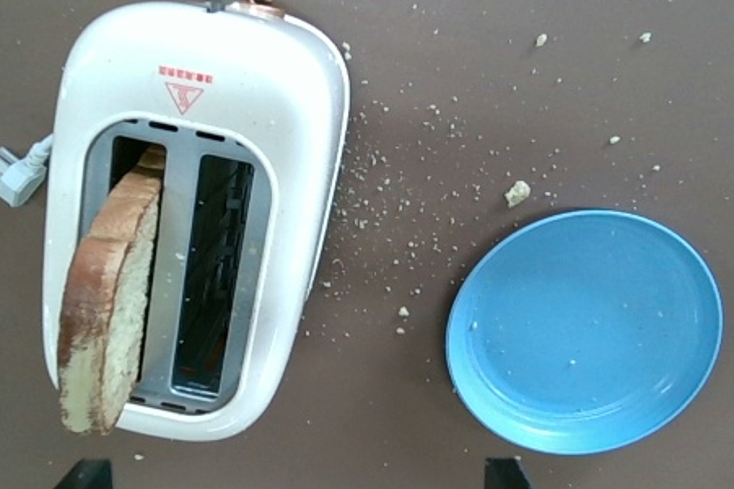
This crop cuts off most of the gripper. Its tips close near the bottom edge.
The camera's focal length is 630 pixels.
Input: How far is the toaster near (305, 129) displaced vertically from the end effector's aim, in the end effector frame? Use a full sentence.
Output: In the tool frame, the toaster near (305, 129)'s up/down displacement from the approach line is 98 millimetres up.
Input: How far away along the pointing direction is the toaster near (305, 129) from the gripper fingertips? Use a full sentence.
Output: The fingertips would come level with the toaster near (305, 129) after a forward move of 126 millimetres.
